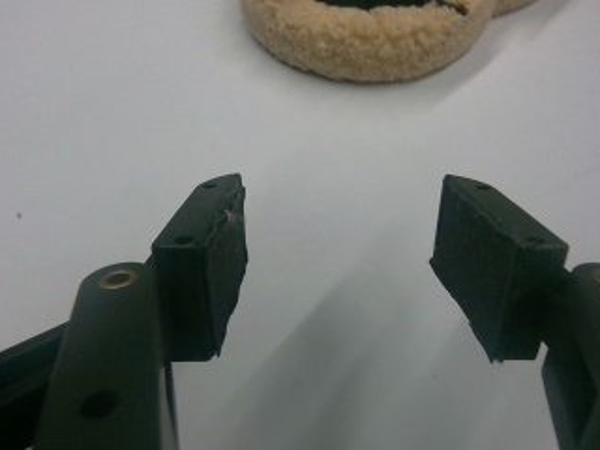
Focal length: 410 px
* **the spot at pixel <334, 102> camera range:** 0.192 meters
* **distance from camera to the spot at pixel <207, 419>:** 0.120 meters
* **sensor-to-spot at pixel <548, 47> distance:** 0.213 meters
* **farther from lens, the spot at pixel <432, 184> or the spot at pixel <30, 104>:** the spot at pixel <30, 104>
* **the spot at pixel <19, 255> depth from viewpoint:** 0.151 meters
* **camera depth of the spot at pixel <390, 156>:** 0.173 meters
